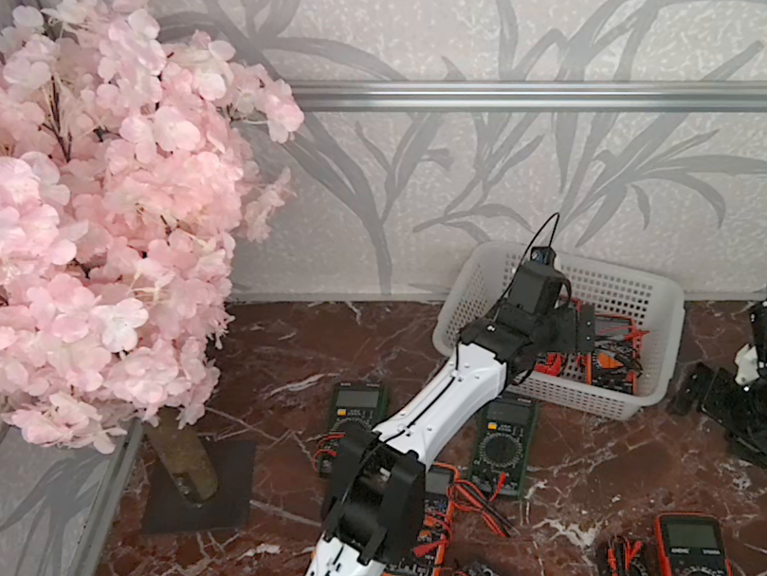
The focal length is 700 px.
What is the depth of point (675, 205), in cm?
113.6
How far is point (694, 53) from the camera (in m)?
0.943
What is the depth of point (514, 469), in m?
0.989
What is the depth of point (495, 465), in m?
0.993
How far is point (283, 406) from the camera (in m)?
1.090
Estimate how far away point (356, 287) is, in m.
1.260
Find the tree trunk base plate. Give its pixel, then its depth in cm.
(230, 502), 97.7 cm
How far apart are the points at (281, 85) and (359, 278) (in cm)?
57.3
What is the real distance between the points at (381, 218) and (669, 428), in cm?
56.9
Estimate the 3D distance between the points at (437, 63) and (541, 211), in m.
0.299
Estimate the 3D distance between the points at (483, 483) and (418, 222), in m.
0.453
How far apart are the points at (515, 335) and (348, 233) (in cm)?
46.0
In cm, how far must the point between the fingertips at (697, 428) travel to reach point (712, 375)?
10.6
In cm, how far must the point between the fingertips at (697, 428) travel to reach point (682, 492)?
13.3
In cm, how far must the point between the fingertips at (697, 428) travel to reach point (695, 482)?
13.5
